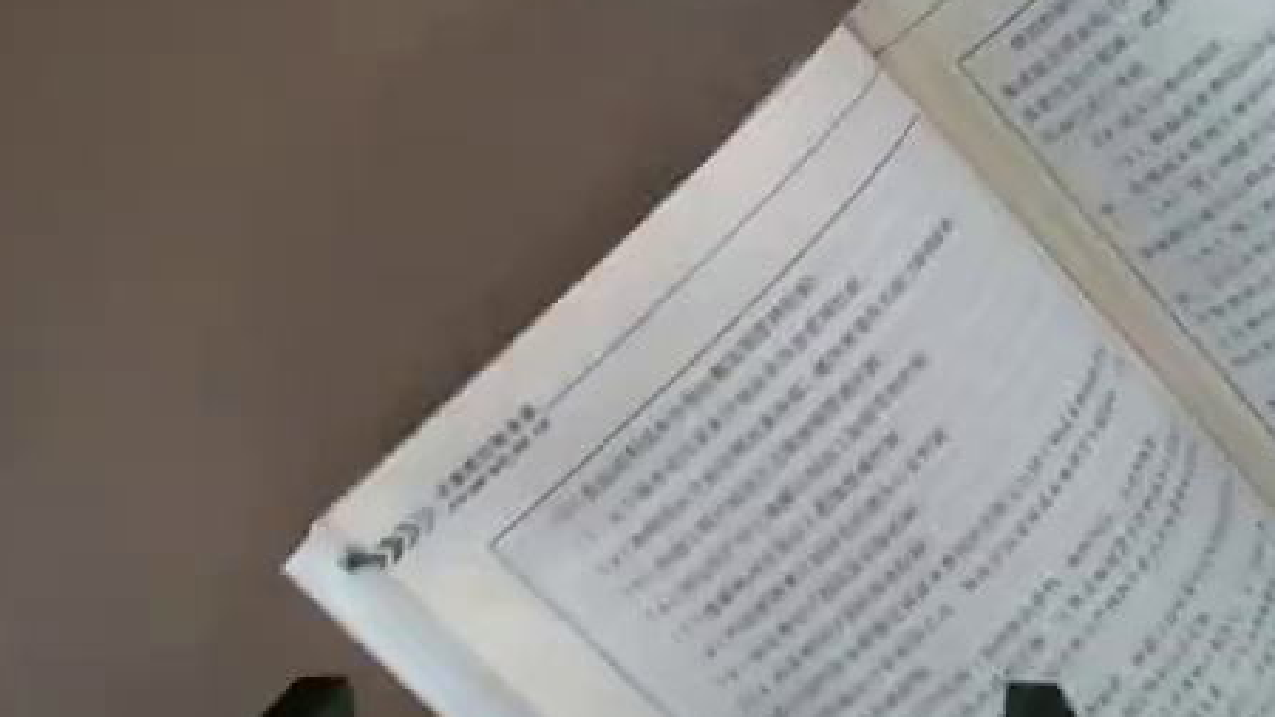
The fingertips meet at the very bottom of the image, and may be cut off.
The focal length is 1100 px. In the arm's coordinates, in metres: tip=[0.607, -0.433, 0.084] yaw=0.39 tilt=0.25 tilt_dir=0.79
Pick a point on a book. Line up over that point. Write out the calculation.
Book: at (1146, 332)
Going straight down, the gripper lands at: (641, 602)
Offset right in the picture ≈ 0.115 m
Offset up in the picture ≈ 0.049 m
Picture right, in the arm's axes = (cos(yaw), sin(yaw)) = (cos(0.39), sin(0.39)) = (0.925, 0.380)
Picture up, in the arm's axes = (-sin(yaw), cos(yaw)) = (-0.380, 0.925)
Move = offset right × picture right + offset up × picture up = 0.115 × (0.925, 0.380) + 0.049 × (-0.380, 0.925) = (0.088, 0.089) m
Goal = tip + move = (0.607, -0.433) + (0.088, 0.089) = (0.695, -0.344) m
Distance to move = √(0.088² + 0.089²) = 0.125 m
Lined up before the move (within 0.02 m)? 0.125 ≥ 0.02, so no
